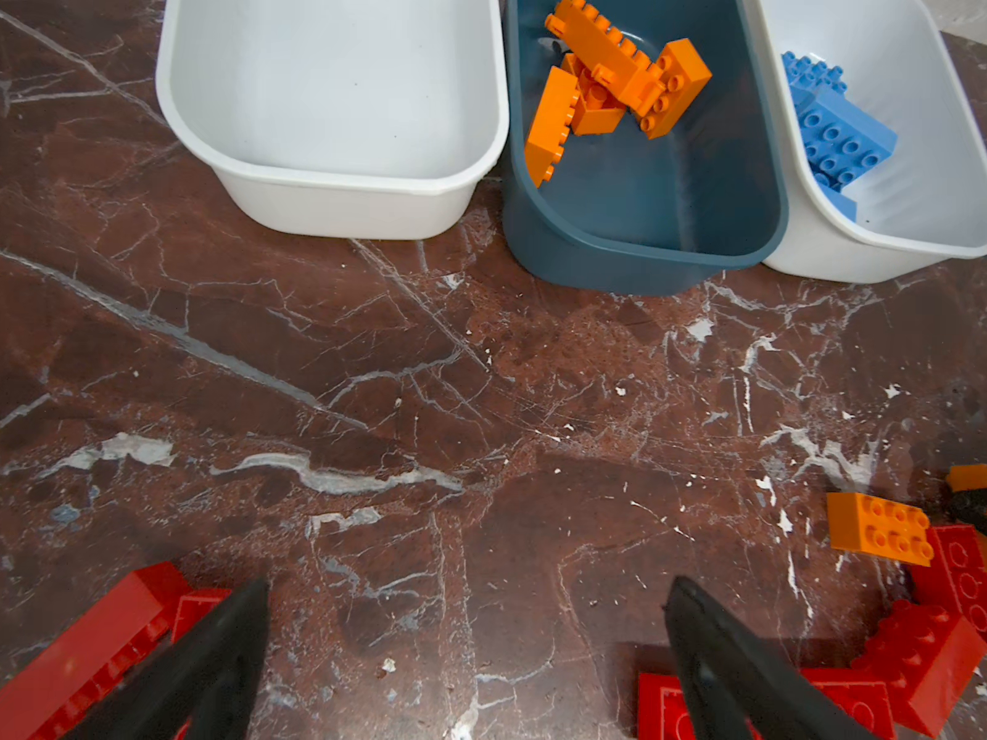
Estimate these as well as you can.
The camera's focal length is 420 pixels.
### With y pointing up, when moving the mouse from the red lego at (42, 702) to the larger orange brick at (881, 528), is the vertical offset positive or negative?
Positive.

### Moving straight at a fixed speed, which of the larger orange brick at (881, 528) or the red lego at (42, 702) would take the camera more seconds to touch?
The larger orange brick.

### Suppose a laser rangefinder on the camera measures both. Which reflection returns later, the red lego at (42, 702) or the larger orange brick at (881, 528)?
The larger orange brick.

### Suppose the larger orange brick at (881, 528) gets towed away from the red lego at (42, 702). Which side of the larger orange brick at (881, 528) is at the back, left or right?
Left.

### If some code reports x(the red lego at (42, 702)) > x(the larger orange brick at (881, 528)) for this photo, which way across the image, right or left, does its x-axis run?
Left.

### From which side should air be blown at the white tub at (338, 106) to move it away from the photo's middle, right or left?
Right.

